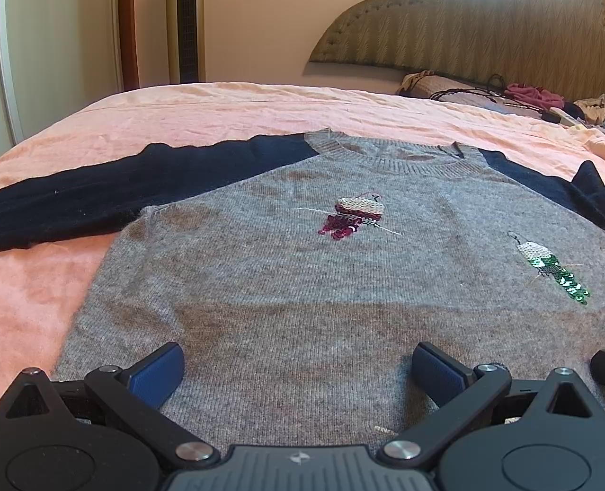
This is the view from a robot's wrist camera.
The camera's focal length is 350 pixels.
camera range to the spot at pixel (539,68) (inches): 47.4
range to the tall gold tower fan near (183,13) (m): 0.952
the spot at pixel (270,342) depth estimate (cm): 15.2
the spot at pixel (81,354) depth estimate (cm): 13.3
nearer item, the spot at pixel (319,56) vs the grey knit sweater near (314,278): grey knit sweater near (314,278)
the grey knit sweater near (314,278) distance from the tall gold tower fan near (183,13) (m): 1.179
